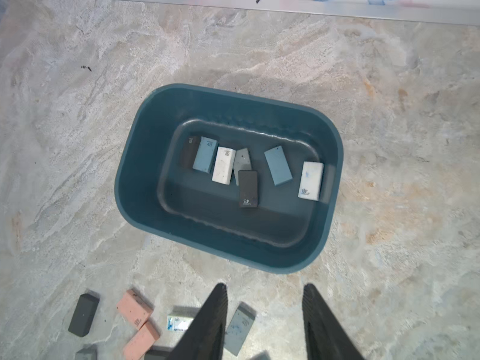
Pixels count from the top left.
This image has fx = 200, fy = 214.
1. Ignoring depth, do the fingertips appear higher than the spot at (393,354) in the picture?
Yes
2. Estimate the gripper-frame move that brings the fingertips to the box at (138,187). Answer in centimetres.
16.5 centimetres to the left; 3.5 centimetres down; 16.3 centimetres forward
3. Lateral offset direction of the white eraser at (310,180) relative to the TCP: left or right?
Right
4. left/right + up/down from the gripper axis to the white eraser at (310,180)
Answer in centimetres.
5.3 centimetres to the right; 2.6 centimetres down
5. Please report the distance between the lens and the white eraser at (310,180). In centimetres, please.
25.4 centimetres
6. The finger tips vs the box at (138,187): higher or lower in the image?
Lower
